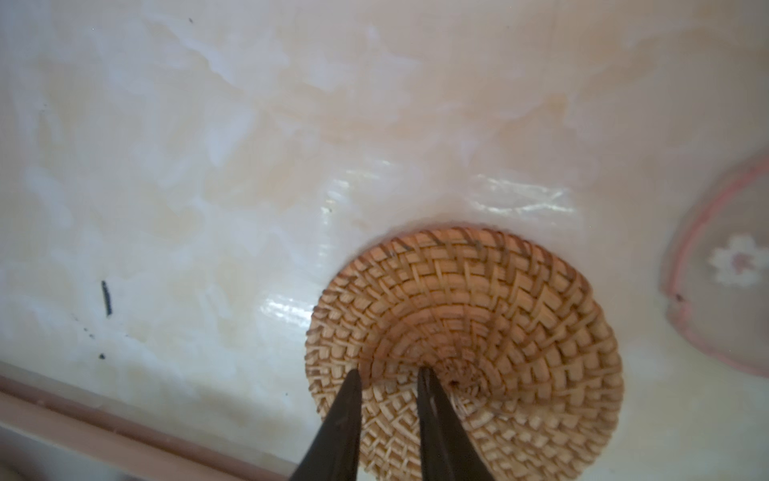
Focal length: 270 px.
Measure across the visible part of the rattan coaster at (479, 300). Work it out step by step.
True size ≈ 10.6 cm
Opposite edges: (306, 353), (618, 353)
Apparent size = 618 - 306 = 312 px
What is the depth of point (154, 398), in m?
0.129
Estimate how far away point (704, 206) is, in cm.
7.4
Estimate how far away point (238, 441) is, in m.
0.127
